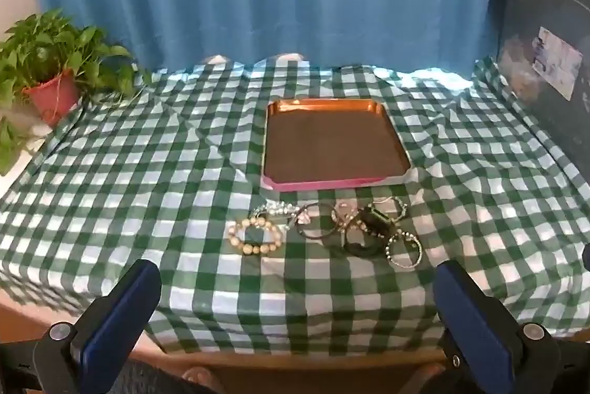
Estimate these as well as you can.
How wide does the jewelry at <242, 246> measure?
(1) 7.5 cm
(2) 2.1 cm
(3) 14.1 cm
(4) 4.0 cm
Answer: 1
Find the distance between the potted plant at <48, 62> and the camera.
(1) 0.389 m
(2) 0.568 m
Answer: 2
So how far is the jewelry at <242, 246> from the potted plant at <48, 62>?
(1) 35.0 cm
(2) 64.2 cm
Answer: 2
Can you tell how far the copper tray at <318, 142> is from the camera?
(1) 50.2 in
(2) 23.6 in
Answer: 2
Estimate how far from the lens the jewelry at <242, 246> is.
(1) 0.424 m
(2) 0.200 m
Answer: 1
